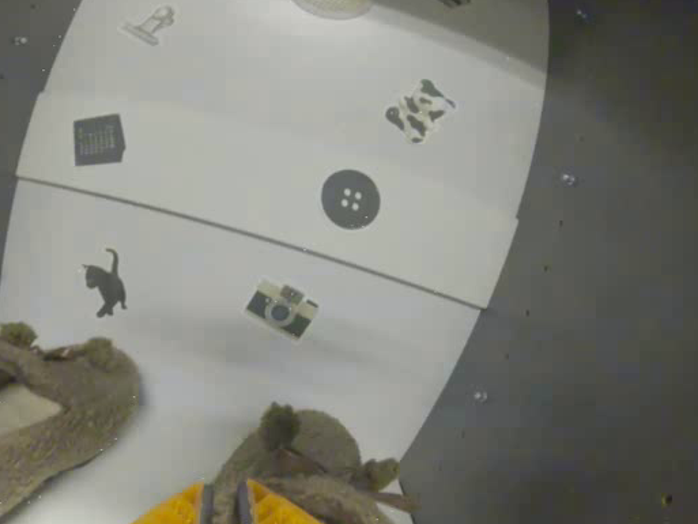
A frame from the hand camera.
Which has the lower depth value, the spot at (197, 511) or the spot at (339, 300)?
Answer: spot at (197, 511)
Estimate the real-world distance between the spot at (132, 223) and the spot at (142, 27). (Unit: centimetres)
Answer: 16.8
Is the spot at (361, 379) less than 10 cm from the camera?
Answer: no
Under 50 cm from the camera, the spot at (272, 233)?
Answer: yes
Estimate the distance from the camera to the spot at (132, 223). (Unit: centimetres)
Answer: 26.6
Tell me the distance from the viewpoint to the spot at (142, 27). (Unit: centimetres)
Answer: 25.2
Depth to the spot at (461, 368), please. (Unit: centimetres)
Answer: 29.6
